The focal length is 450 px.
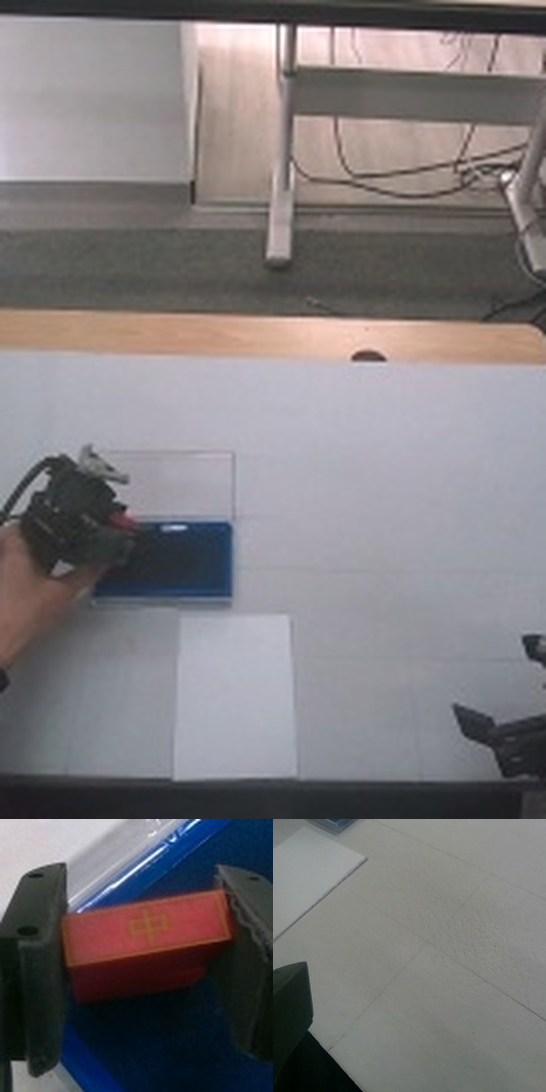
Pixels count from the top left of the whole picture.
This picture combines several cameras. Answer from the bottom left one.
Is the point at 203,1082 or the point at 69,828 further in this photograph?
the point at 69,828

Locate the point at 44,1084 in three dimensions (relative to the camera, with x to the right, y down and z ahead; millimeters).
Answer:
(-27, 38, 131)

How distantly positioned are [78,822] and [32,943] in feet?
0.306

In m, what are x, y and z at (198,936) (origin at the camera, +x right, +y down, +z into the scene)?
(0.011, -0.003, 0.081)

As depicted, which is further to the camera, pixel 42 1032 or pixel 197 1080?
pixel 197 1080

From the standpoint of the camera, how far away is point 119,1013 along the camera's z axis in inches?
4.86

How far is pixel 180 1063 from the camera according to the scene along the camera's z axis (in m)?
0.121

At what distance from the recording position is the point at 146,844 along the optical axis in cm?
13.5

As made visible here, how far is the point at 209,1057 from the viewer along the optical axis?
122mm

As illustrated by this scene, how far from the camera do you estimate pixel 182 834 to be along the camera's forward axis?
0.134 metres

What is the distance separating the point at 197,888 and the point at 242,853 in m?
0.019

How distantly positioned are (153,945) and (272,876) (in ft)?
0.240

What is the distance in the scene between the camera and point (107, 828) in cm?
15.3

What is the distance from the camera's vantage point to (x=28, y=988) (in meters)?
0.072

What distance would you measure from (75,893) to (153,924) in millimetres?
72

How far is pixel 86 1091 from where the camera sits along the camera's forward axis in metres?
0.117

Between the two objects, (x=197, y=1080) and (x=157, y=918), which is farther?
(x=197, y=1080)
